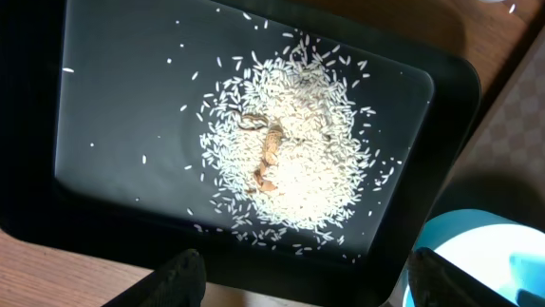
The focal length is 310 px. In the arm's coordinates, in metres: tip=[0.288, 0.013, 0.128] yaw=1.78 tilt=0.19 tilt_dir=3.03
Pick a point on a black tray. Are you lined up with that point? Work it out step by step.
Black tray: pixel (77, 213)
Spot straight below the gripper: (292, 152)
Gap right in the image ≈ -0.161 m
Gap up in the image ≈ -0.048 m
Image right, in the arm's axes = (cos(yaw), sin(yaw)) = (cos(1.78), sin(1.78)) = (-0.208, 0.978)
Image up, in the arm's axes = (-sin(yaw), cos(yaw)) = (-0.978, -0.208)
Move = gap right * image right + gap up * image up = -0.161 * (-0.208, 0.978) + (-0.048) * (-0.978, -0.208) = (0.080, -0.147) m
New position = tip + move = (0.288, 0.013) + (0.080, -0.147) = (0.368, -0.134) m
Distance to move = sqrt(0.080^2 + (-0.147)^2) = 0.167 m
Lined up (within 0.02 m)? 0.167 >= 0.02, so no
